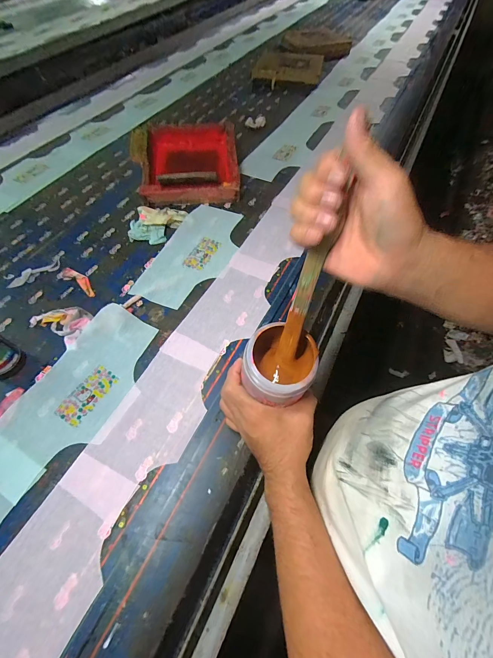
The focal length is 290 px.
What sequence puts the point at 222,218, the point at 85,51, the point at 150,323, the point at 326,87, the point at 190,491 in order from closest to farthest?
1. the point at 190,491
2. the point at 150,323
3. the point at 222,218
4. the point at 326,87
5. the point at 85,51

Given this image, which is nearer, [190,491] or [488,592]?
[488,592]

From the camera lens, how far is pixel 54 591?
14.18 inches

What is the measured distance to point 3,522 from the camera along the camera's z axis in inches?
15.78

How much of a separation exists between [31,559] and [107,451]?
5.79 inches

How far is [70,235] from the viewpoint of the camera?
71.7cm

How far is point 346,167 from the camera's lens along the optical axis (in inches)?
9.65

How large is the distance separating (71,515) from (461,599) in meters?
0.444

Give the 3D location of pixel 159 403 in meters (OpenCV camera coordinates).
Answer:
(-0.144, 0.124, 0.483)

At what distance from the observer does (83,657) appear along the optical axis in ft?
1.084

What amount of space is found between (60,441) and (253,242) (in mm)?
540

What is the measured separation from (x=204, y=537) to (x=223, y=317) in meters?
0.356

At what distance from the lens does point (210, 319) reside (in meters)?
0.578

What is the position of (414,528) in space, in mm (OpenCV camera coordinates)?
(138, 164, 240)

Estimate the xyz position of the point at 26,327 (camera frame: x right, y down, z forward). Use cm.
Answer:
(-43.1, -0.3, 57.1)

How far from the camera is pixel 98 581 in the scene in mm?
362

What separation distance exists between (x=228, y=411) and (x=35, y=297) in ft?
1.622

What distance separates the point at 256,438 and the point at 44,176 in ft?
3.195

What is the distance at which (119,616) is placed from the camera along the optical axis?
0.350 metres

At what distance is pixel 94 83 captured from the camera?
1329 millimetres

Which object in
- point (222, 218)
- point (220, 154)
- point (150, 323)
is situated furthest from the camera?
point (220, 154)

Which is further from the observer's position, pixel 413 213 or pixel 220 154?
pixel 220 154

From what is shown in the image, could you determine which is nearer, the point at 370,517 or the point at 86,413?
the point at 370,517
